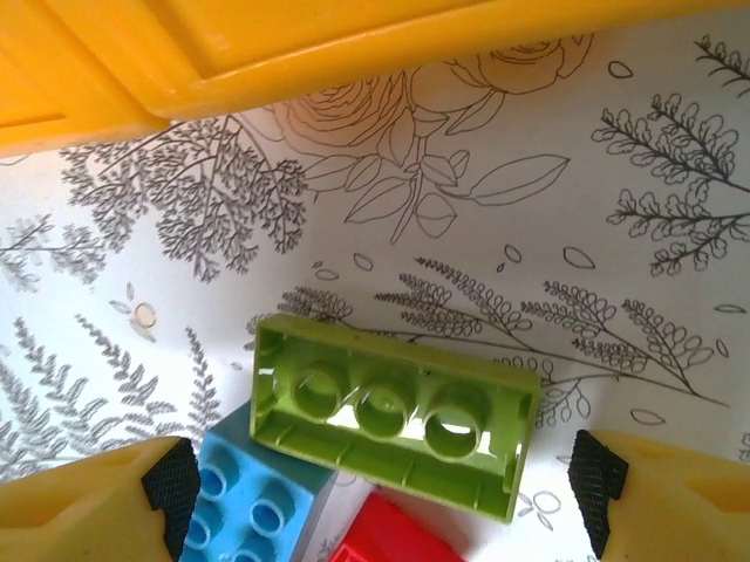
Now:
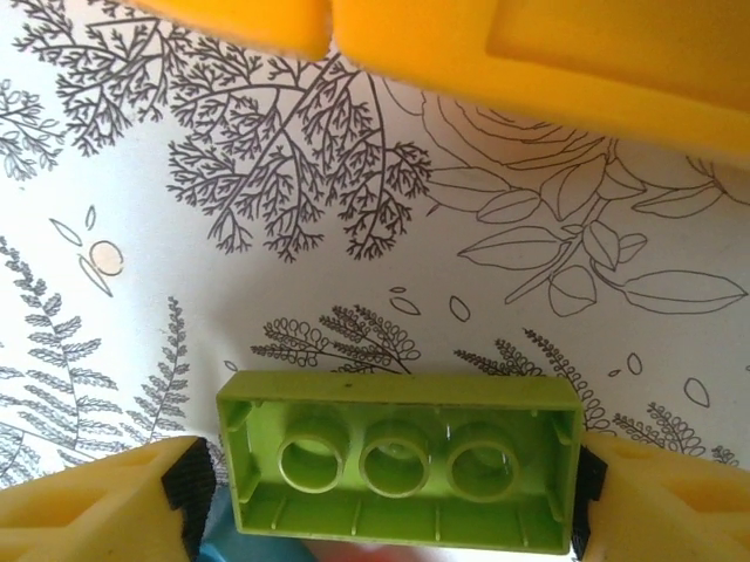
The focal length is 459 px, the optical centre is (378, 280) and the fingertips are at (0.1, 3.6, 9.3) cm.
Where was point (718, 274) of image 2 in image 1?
[538, 154]
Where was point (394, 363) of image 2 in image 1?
[337, 322]
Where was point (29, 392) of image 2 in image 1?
[129, 432]
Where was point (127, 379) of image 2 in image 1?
[180, 401]
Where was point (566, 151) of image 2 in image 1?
[381, 117]
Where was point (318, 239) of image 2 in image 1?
[256, 249]
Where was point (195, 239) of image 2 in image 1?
[188, 280]
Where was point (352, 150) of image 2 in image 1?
[253, 181]
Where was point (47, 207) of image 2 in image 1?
[106, 295]
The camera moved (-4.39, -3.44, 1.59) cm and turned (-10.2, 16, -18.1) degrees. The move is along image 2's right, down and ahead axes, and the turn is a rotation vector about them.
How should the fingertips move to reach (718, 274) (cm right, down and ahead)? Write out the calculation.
Same point in image 1: (538, 154)
Lens distortion: small
Corrected for the turn = (538, 154) rotated by (10.2, -16, 18.1) degrees = (453, 111)
Parallax in x = 453 − 718 = -265 px
Pixels from centre = 453 − 378 = 75 px
Depth = (focal length × move right − pixels from centre × move ahead) / parallax = (459 × (-4.39) − 75 × 1.59) / (-265) = (-2015.01 − 119.25) / (-265) = -2134.26 / (-265) = 8.1 cm
Right of the camera = (x − centre x) × depth / focal length = (718 − 378) × 8.1 / 459 = 6.0 cm
Down from the camera = (y − centre y) × depth / focal length = (274 − 280) × 8.1 / 459 = -0.1 cm
Offset = (right, down, depth) − fingertips = (6.0, -0.1, 8.1) − (0.1, 3.6, 9.3) = (5.9, -3.7, -1.2) cm
Between the fingers? no
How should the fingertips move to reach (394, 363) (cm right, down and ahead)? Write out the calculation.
Same point in image 1: (337, 322)
Lens distortion: small
Corrected for the turn = (337, 322) rotated by (10.2, -16, 18.1) degrees = (204, 204)
Parallax in x = 204 − 394 = -190 px
Pixels from centre = 204 − 378 = -174 px
Depth = (focal length × move right − pixels from centre × move ahead) / parallax = (459 × (-4.39) − (-174) × 1.59) / (-190) = (-2015.01 − (-276.66)) / (-190) = -1738.35 / (-190) = 9.1 cm
Right of the camera = (x − centre x) × depth / focal length = (394 − 378) × 9.1 / 459 = 0.3 cm
Down from the camera = (y − centre y) × depth / focal length = (363 − 280) × 9.1 / 459 = 1.6 cm
Offset = (right, down, depth) − fingertips = (0.3, 1.6, 9.1) − (0.1, 3.6, 9.3) = (0.2, -2.0, -0.2) cm
Between the fingers? maybe
